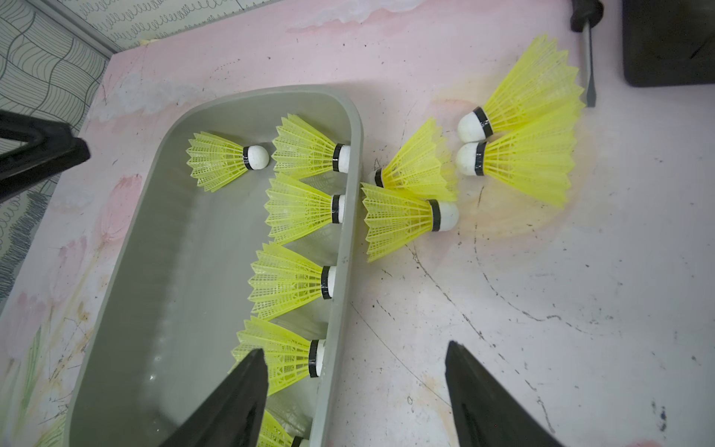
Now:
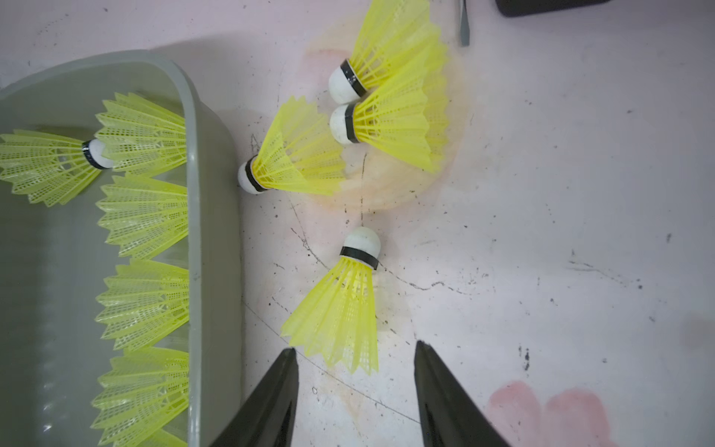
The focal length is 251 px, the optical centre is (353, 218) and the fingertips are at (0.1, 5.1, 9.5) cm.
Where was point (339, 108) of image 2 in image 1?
[469, 145]
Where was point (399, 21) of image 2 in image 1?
[544, 81]
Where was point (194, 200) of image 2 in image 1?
[352, 199]
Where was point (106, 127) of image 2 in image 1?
[280, 136]
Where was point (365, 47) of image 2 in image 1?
[503, 98]
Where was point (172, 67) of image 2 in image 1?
[345, 99]
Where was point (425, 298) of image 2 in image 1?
[539, 329]
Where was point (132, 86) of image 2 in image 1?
[296, 111]
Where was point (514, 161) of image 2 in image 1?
[642, 211]
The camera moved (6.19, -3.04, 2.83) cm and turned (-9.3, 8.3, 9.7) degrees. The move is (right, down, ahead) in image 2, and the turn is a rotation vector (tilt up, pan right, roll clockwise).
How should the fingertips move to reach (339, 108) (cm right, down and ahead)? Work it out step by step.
Same point in image 1: (469, 145)
Lens distortion: small
Without the rotation = (469, 145) rotated by (9.3, -8.3, -9.7) degrees = (416, 87)
Parallax in x = 416 - 339 = 77 px
Pixels from centre = 416 - 353 = 63 px
Depth = (focal length * move right - pixels from centre * move ahead) / parallax = (251 * 6.19 - 63 * 2.83) / 77 = (1553.69 - 178.29) / 77 = 1375.4 / 77 = 17.9 cm
Right of the camera ≈ -1.0 cm
Down from the camera ≈ -7.3 cm
From the fingertips = (right, down, depth) - fingertips = (-1.0, -7.3, 17.9) - (0.1, 5.1, 9.5) = (-1.1, -12.4, 8.4) cm
Is that point where the fingertips would close? no
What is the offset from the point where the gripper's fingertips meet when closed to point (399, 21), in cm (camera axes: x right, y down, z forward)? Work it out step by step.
Same point in image 1: (544, 81)
Lens distortion: small
Without the rotation = (544, 81) rotated by (9.3, -8.3, -9.7) degrees = (481, 9)
Parallax in x = 481 - 399 = 82 px
Pixels from centre = 481 - 353 = 128 px
Depth = (focal length * move right - pixels from centre * move ahead) / parallax = (251 * 6.19 - 128 * 2.83) / 82 = (1553.69 - 362.24) / 82 = 1191.45 / 82 = 14.5 cm
Right of the camera ≈ 2.7 cm
Down from the camera ≈ -10.7 cm
From the fingertips = (right, down, depth) - fingertips = (2.7, -10.7, 14.5) - (0.1, 5.1, 9.5) = (2.6, -15.8, 5.0) cm
Is that point where the fingertips would close? no
